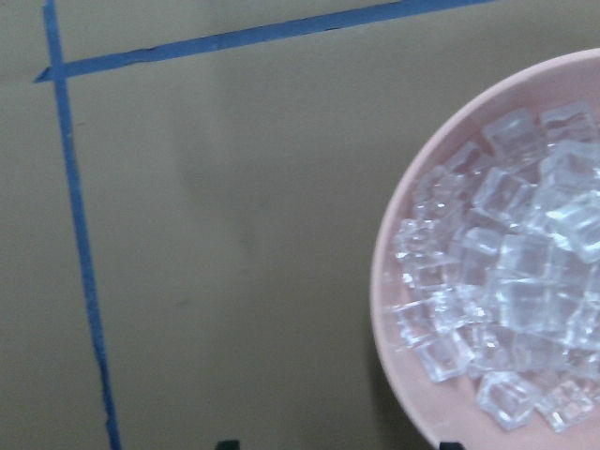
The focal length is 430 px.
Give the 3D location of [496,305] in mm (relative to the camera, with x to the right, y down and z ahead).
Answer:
(103, 43, 229)

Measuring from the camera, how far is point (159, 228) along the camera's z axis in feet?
1.00

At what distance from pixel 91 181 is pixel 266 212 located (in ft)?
0.42

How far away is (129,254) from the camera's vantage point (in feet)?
1.01

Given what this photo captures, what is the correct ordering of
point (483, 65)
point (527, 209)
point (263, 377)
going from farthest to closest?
1. point (263, 377)
2. point (483, 65)
3. point (527, 209)

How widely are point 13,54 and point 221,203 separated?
183 millimetres

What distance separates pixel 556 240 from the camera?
8.61 inches

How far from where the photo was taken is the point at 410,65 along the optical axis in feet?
0.91

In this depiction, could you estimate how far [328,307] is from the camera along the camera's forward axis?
0.30 metres

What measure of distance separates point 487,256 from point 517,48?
136 mm

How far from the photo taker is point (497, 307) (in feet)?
0.75

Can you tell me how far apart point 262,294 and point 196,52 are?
0.557 feet

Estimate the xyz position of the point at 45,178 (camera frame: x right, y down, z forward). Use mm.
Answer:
(-184, -32, 311)

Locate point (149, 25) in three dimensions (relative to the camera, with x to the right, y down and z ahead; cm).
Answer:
(-10.2, -13.4, 29.2)

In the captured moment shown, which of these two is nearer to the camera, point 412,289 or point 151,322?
point 412,289

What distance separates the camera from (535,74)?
17.9 centimetres

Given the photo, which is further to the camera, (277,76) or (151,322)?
(151,322)

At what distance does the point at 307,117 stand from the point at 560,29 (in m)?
0.16

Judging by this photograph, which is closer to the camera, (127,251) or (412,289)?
(412,289)

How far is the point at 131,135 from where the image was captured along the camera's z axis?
0.30m

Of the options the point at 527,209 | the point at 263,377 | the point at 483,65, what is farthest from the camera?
the point at 263,377

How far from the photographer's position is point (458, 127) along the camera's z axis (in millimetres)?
194

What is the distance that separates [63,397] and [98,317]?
0.07 meters
